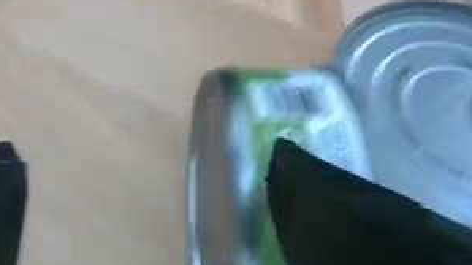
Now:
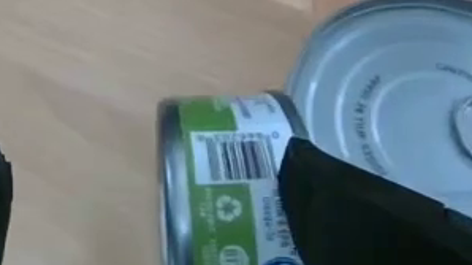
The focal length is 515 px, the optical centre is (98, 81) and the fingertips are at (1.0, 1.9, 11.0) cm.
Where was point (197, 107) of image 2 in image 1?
[257, 71]
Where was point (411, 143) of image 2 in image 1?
[439, 122]
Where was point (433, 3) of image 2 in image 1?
[450, 12]
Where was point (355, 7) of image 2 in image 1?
[383, 10]
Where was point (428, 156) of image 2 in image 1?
[455, 134]
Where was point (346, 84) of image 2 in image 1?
[381, 70]
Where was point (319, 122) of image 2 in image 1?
[358, 99]
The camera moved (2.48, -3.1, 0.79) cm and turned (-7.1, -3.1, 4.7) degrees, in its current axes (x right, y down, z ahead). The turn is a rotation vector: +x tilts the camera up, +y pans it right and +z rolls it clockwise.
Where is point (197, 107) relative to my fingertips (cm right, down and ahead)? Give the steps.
In image 1: (257, 71)
Lens distortion: small
Without the rotation = (257, 71) rotated by (7.1, 3.1, -4.7) degrees = (286, -9)
Shift in y = -9 - 107 = -116 px
Pixels from centre = -9 - 81 = -90 px
Depth = (focal length * move down - pixels from centre * move ahead) / shift = (515 * (-3.1) - (-90) * 0.79) / (-116) = (-1596.5 - (-71.1)) / (-116) = -1525.4 / (-116) = 13.2 cm
Right of the camera = (x - centre x) * depth / focal length = (197 - 98) * 13.2 / 515 = 2.5 cm
Down from the camera = (y - centre y) * depth / focal length = (107 - 81) * 13.2 / 515 = 0.7 cm
From the fingertips = (right, down, depth) - fingertips = (2.5, 0.7, 13.2) - (1.0, 1.9, 11.0) = (1.5, -1.2, 2.2) cm
Between the fingers? no
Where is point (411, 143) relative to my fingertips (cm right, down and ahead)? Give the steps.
In image 1: (439, 122)
Lens distortion: small
Without the rotation = (439, 122) rotated by (7.1, 3.1, -4.7) degrees = (481, 28)
Shift in y = 28 - 143 = -115 px
Pixels from centre = 28 - 81 = -53 px
Depth = (focal length * move down - pixels from centre * move ahead) / shift = (515 * (-3.1) - (-53) * 0.79) / (-115) = (-1596.5 - (-41.87)) / (-115) = -1554.63 / (-115) = 13.5 cm
Right of the camera = (x - centre x) * depth / focal length = (411 - 98) * 13.5 / 515 = 8.2 cm
Down from the camera = (y - centre y) * depth / focal length = (143 - 81) * 13.5 / 515 = 1.6 cm
From the fingertips = (right, down, depth) - fingertips = (8.2, 1.6, 13.5) - (1.0, 1.9, 11.0) = (7.2, -0.3, 2.5) cm
Between the fingers? no
